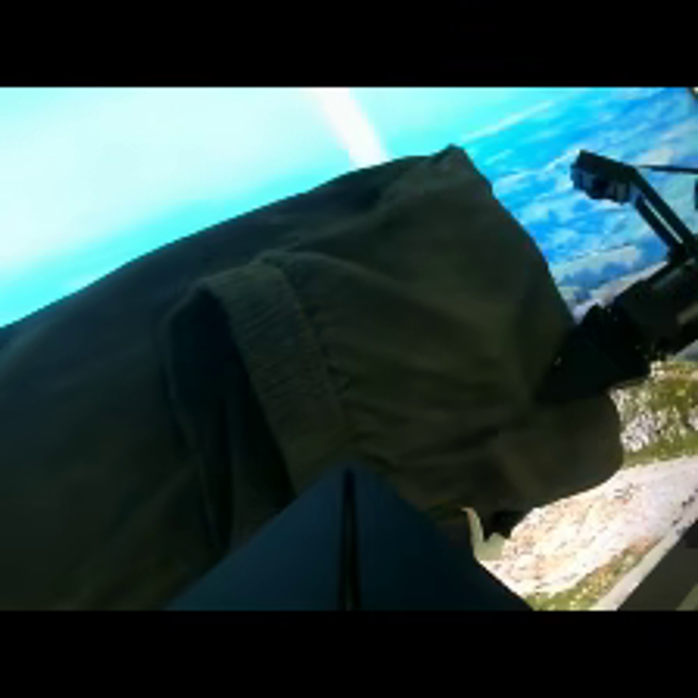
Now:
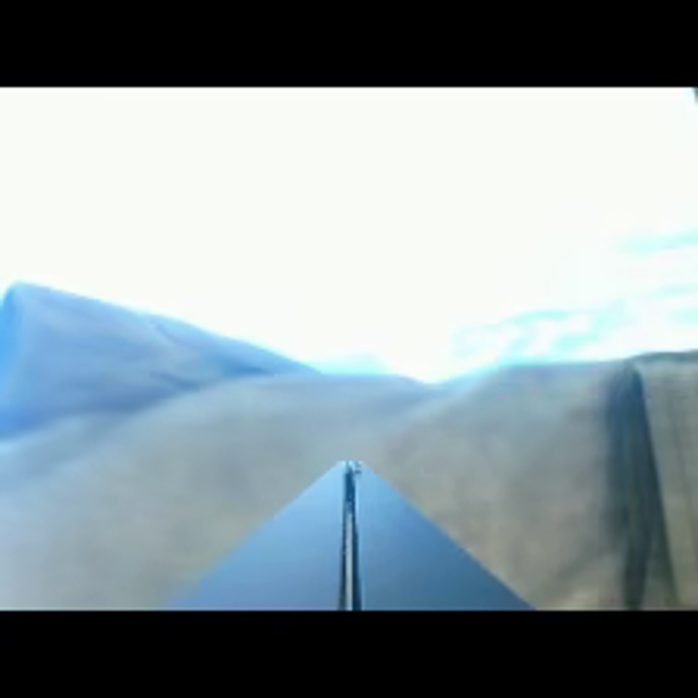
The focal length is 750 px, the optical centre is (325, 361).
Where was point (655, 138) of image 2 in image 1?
out of view
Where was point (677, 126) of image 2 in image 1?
out of view
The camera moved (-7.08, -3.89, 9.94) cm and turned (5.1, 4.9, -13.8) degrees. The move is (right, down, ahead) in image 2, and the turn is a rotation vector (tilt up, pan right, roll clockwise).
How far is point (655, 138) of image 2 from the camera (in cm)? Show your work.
Match in image 1: out of view, so can't triangulate
Depth ≈ 72.1 cm
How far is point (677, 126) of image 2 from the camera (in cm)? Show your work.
Match in image 1: out of view, so can't triangulate
Depth ≈ 74.9 cm
